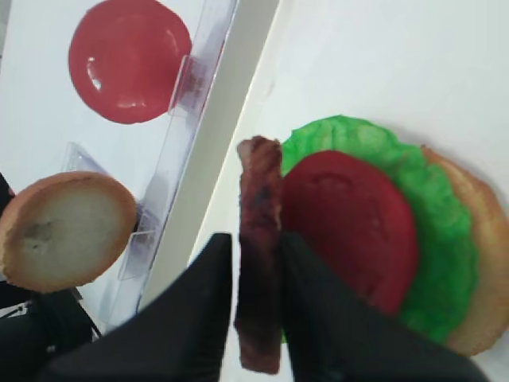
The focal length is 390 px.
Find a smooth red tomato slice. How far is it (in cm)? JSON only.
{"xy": [342, 203], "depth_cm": 16.6}
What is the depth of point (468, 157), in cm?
16.4
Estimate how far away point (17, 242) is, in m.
0.256
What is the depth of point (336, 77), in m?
0.208
